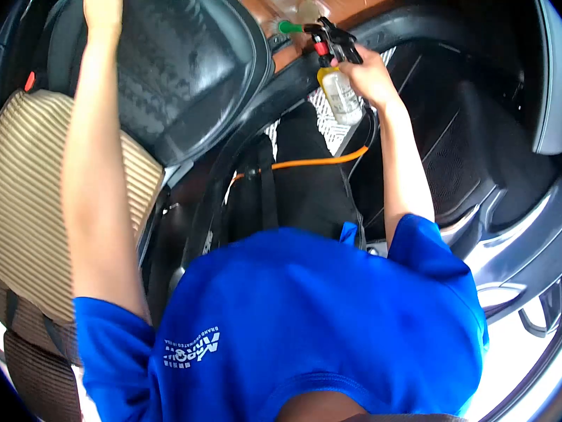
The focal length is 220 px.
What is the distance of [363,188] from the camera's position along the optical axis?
61.4 cm

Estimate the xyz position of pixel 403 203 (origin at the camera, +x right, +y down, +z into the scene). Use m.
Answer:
(0.176, -0.009, 0.274)

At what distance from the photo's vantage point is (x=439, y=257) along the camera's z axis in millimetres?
173

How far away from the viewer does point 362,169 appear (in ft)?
1.971

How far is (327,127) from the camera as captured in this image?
1.160 m

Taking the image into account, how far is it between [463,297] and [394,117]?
0.789ft

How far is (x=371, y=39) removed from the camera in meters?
0.411

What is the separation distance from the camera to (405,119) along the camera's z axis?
25.3 cm

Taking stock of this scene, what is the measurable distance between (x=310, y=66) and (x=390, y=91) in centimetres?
37.4

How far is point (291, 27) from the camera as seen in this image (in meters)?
0.370

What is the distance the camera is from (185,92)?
1.065 feet

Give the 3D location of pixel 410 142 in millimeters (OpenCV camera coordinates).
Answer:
(188, -97, 261)

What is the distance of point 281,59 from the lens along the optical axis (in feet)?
1.520

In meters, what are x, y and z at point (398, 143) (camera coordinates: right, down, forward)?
(0.165, -0.093, 0.259)
